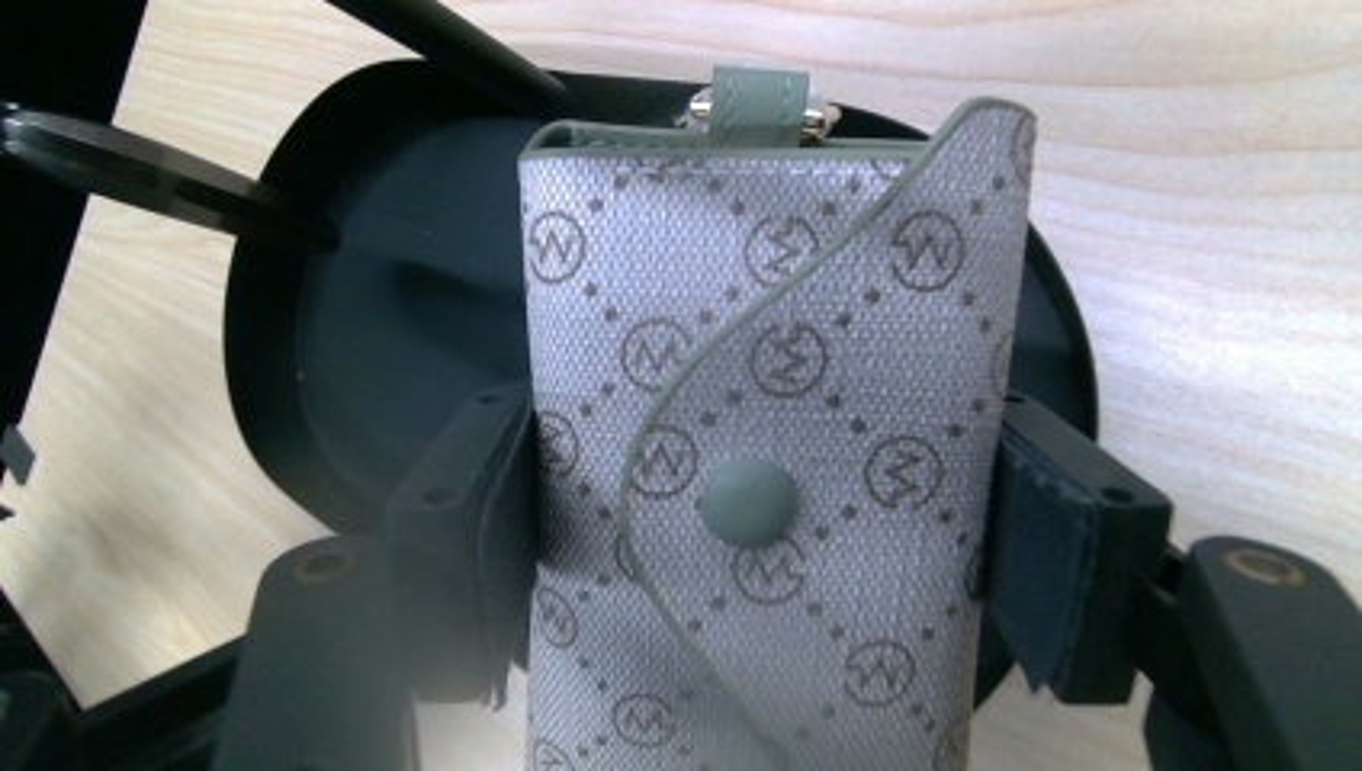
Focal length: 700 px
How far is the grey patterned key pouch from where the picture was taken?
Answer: 7 cm
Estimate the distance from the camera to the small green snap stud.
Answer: 8 cm
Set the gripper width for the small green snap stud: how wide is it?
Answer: 1 cm
